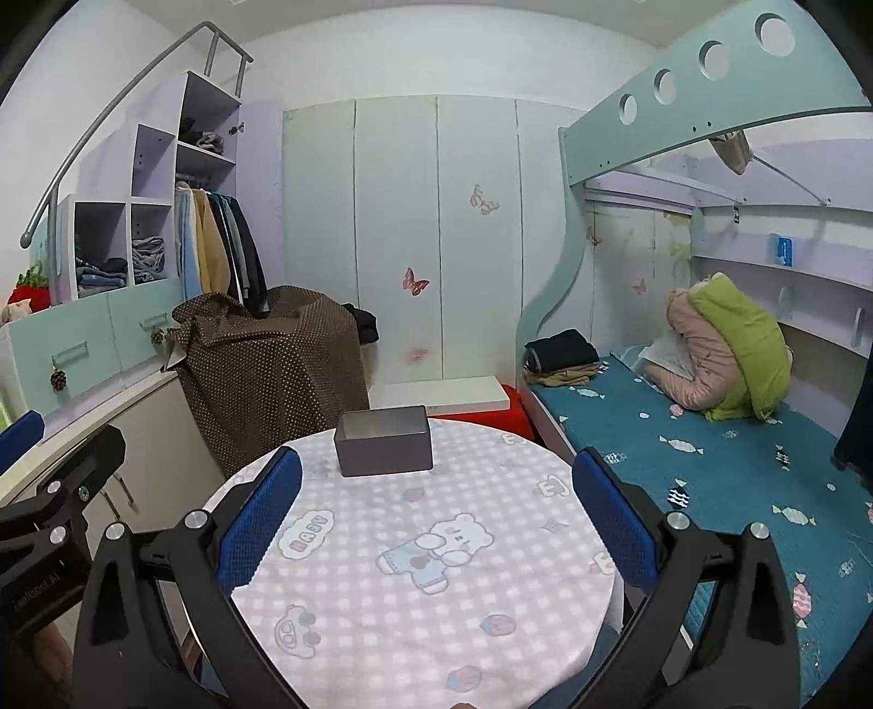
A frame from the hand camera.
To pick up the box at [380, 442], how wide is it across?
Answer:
0.14 m.
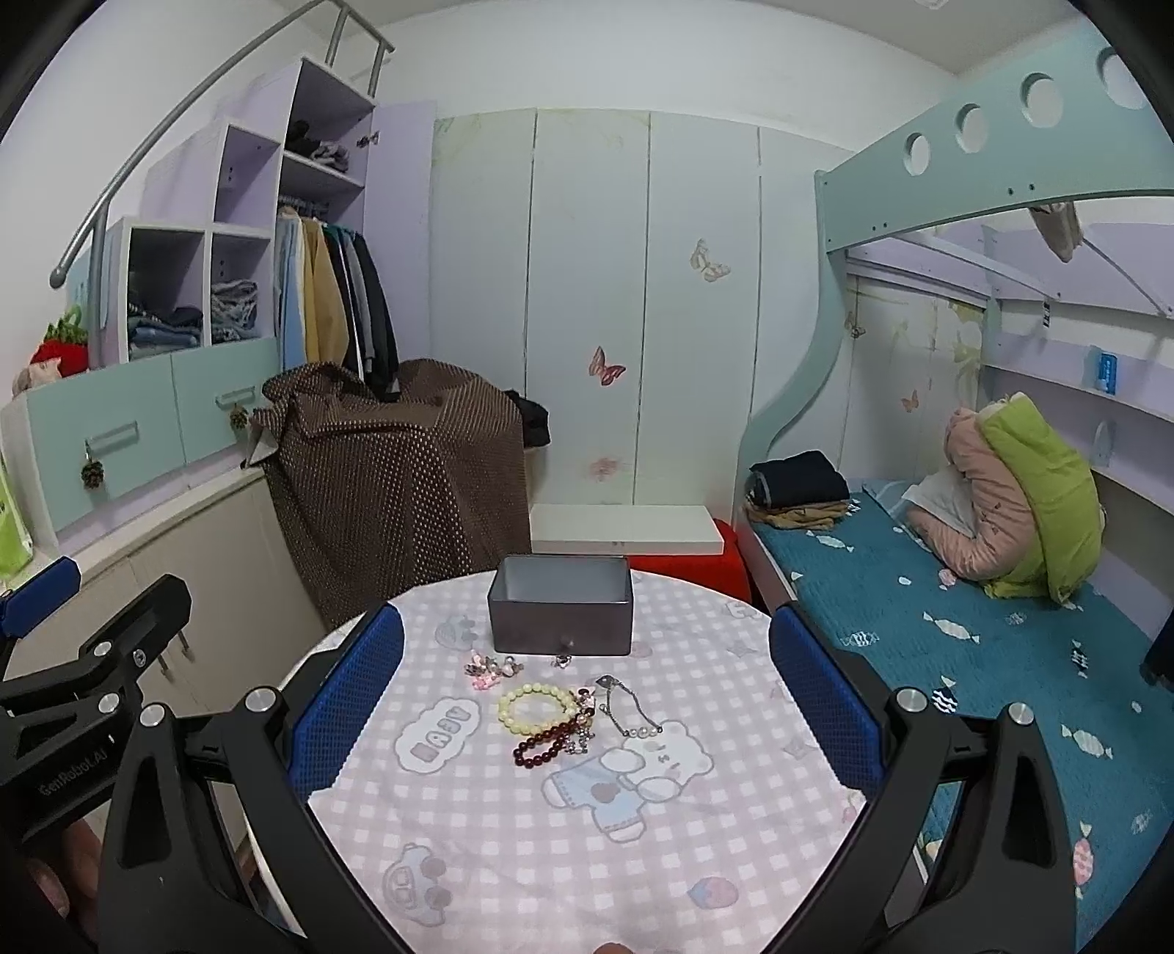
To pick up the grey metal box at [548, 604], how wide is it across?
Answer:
0.14 m.
